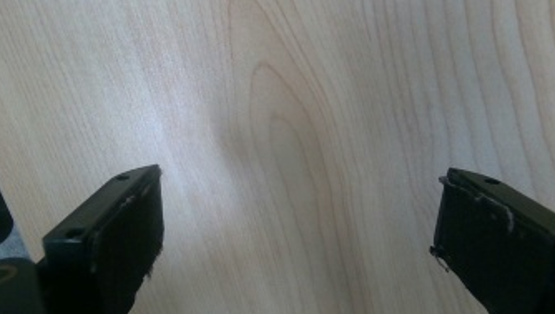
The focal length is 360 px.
the spot at 311,42 depth value: 147 millimetres.
depth reading for the spot at 54,105: 149 millimetres.
the spot at 319,113 depth value: 151 millimetres.
depth at the spot at 304,5: 144 millimetres.
